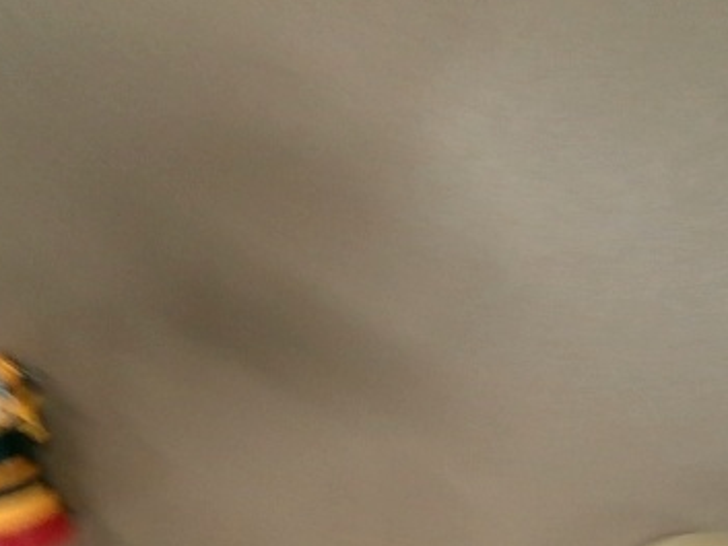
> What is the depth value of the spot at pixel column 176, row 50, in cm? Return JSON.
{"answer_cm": 29.4}
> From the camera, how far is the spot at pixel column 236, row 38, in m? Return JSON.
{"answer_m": 0.292}
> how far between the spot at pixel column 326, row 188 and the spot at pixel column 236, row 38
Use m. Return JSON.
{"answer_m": 0.062}
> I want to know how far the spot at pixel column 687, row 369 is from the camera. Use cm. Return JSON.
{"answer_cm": 30.2}
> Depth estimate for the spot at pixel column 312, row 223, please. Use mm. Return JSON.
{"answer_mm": 300}
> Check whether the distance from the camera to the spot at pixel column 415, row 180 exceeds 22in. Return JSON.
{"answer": false}
